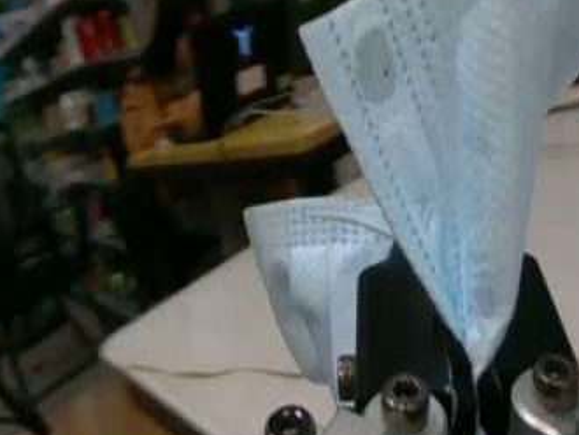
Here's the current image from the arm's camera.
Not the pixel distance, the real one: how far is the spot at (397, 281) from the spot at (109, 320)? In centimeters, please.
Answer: My estimate is 289.8 centimeters.
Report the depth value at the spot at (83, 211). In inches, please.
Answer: Roughly 114.4 inches.
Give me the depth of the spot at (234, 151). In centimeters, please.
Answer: Approximately 149.0 centimeters.
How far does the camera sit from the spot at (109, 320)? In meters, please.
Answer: Maybe 2.858 meters.
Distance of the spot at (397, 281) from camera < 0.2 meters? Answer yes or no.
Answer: Yes.
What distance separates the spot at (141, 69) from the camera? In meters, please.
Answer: Approximately 2.082 meters.
